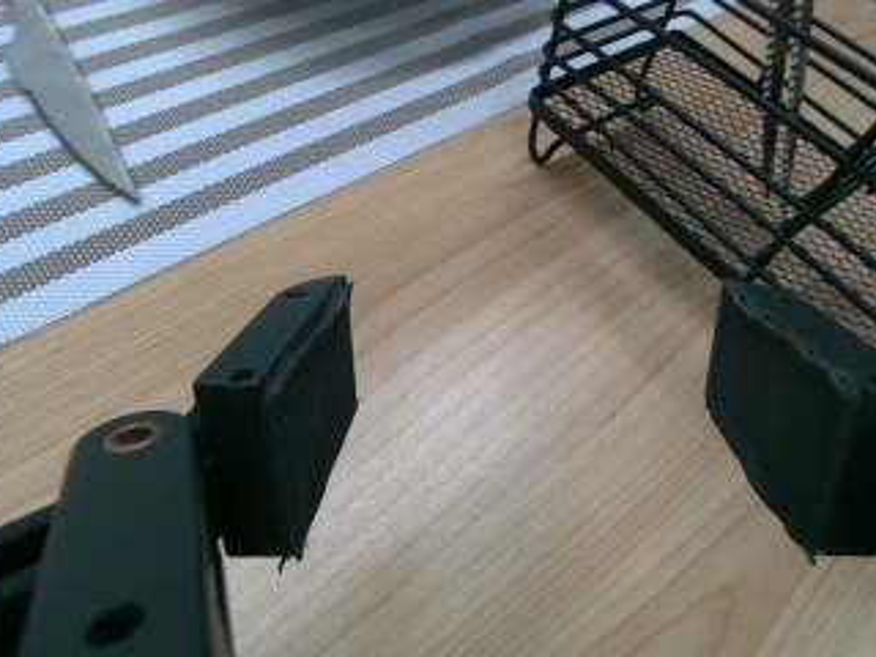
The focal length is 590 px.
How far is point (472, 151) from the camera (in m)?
0.232
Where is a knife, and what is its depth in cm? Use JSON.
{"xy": [36, 58], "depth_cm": 22.8}
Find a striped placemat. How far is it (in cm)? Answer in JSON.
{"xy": [266, 97], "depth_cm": 23.5}
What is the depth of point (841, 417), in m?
0.069
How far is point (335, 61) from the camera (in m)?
0.251
